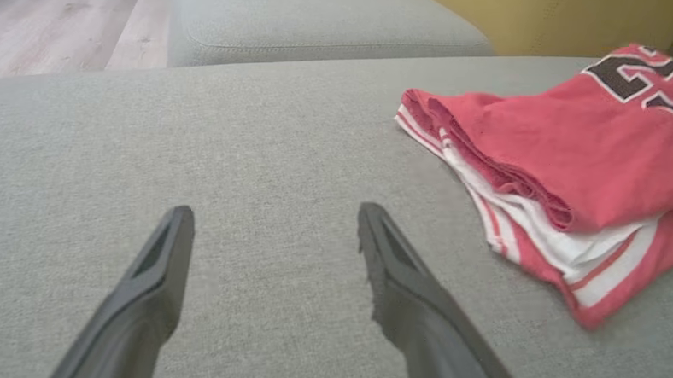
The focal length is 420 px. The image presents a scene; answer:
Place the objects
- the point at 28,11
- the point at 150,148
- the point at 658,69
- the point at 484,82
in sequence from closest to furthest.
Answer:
1. the point at 150,148
2. the point at 658,69
3. the point at 484,82
4. the point at 28,11

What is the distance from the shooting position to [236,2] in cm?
70.7

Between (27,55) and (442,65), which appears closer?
(442,65)

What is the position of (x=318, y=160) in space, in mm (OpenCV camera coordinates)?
(-13, -20, 302)

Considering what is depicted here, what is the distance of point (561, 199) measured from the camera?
0.851ft

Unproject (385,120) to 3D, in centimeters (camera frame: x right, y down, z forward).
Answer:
(4.0, -5.7, 35.9)

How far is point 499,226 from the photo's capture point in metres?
0.27

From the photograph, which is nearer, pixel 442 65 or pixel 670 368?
pixel 670 368

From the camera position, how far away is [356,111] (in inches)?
14.49

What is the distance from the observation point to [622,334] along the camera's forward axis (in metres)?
0.24

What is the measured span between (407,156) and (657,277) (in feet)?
0.54

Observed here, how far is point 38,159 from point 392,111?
284 mm

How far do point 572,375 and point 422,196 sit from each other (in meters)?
0.12

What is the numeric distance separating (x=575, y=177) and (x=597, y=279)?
65 mm

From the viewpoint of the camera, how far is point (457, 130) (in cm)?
30.8

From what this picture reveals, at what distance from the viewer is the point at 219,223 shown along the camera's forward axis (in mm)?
242

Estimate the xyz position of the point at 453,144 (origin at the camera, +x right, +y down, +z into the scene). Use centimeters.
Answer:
(8.2, -3.2, 31.2)

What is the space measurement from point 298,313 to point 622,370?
0.16m

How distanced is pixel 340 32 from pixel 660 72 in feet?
1.42

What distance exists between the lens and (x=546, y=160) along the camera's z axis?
0.29 metres

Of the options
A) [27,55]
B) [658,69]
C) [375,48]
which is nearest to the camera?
[658,69]

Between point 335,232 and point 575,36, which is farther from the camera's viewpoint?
point 575,36

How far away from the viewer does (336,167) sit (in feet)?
0.98
